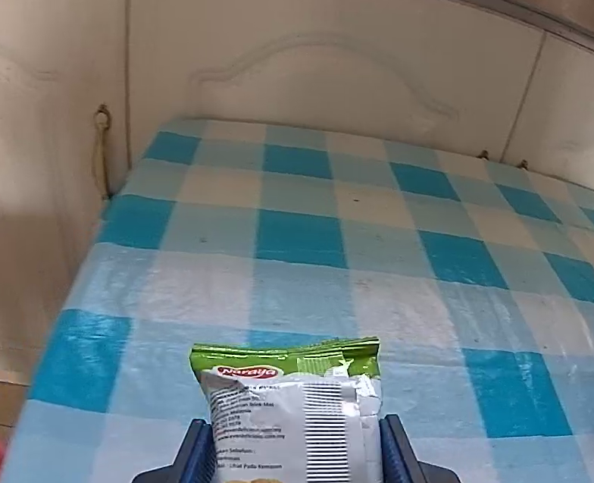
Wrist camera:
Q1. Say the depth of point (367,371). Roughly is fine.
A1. Maybe 13cm.

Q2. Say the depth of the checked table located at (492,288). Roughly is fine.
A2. Maybe 28cm.

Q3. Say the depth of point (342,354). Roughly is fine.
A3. Maybe 13cm.

